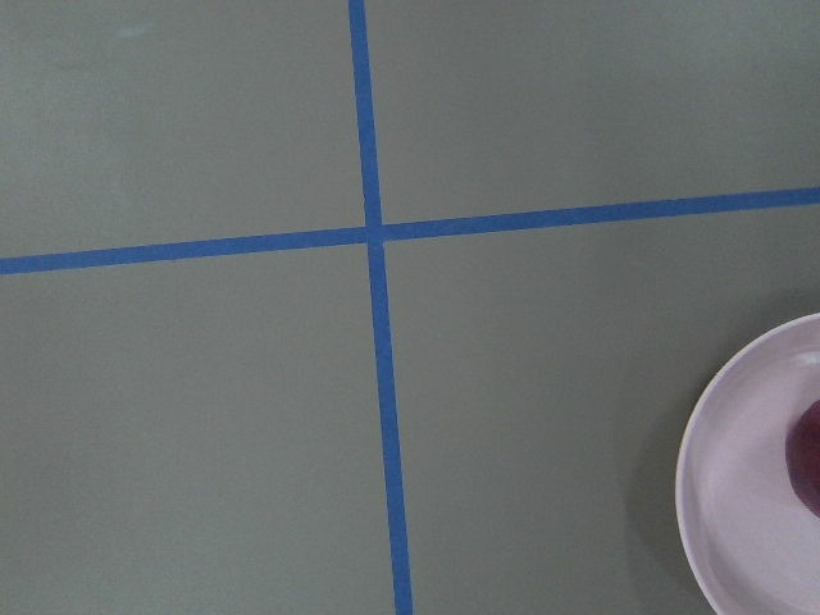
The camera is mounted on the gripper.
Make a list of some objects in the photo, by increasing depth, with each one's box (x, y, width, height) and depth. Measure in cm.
- dark red round object: [785, 400, 35, 116], 30.4 cm
- pink plate: [676, 314, 144, 301], 33.0 cm

